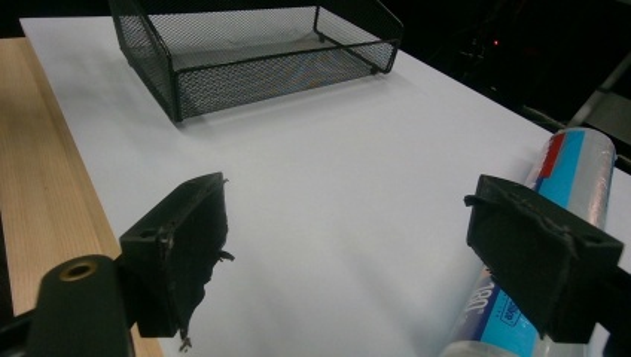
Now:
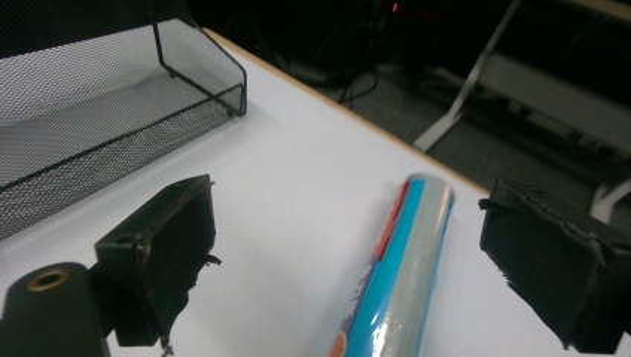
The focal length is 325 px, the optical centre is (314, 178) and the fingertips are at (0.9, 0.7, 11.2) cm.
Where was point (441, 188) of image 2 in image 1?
[602, 140]
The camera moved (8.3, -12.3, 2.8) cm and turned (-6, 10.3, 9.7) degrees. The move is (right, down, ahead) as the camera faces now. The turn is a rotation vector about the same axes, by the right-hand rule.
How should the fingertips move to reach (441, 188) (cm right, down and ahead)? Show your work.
In image 1: (602, 140)
Lens distortion: small
Without the rotation = (602, 140) rotated by (6, -10.3, -9.7) degrees = (505, 73)
Disparity in y = 73 - 188 = -115 px
Pixels from centre = 73 - 178 = -105 px
Depth = (focal length * move down - pixels from centre * move ahead) / disparity = (325 * (-12.3) - (-105) * 2.8) / (-115) = (-3997.5 - (-294)) / (-115) = -3703.5 / (-115) = 32.2 cm
Right of the camera = (x - centre x) * depth / focal length = (441 - 314) * 32.2 / 325 = 12.6 cm
Down from the camera = (y - centre y) * depth / focal length = (188 - 178) * 32.2 / 325 = 1.0 cm
From the fingertips = (right, down, depth) - fingertips = (12.6, 1.0, 32.2) - (0.9, 0.7, 11.2) = (11.7, 0.3, 21.0) cm
Between the fingers? no
